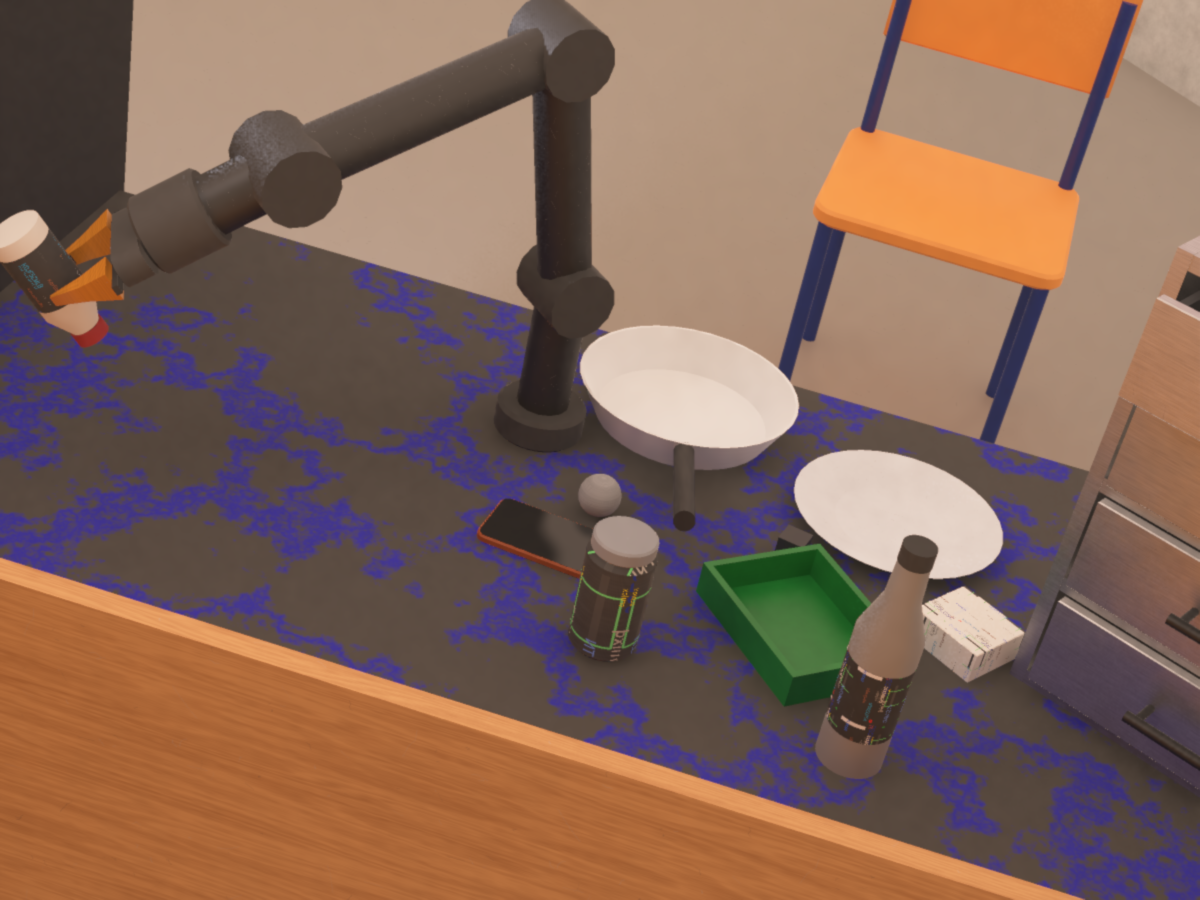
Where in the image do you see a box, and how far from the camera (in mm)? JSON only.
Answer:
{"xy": [969, 634], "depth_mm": 1786}

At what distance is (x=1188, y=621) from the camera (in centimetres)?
161.6

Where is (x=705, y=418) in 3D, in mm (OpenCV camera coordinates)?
(115, -34, 2074)

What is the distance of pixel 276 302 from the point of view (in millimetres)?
2118

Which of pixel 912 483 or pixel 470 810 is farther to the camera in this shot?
pixel 912 483

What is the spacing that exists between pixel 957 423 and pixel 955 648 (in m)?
1.916

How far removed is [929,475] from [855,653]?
49.6 cm

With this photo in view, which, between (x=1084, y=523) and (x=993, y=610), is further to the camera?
(x=993, y=610)

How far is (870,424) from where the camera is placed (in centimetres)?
213.5

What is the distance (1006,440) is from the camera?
11.902ft

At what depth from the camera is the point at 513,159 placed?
167.46 inches

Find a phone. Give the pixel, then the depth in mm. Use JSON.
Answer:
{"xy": [536, 536], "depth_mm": 1831}

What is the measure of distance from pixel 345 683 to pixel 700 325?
8.441ft

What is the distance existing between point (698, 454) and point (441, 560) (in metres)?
0.323

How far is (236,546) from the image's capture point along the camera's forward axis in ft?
5.735

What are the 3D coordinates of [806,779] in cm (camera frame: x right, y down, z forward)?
(17.7, 28.2, 162.7)

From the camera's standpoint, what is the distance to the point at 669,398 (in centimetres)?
209.4

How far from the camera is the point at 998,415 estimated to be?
334.4cm

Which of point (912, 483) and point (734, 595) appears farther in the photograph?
point (912, 483)
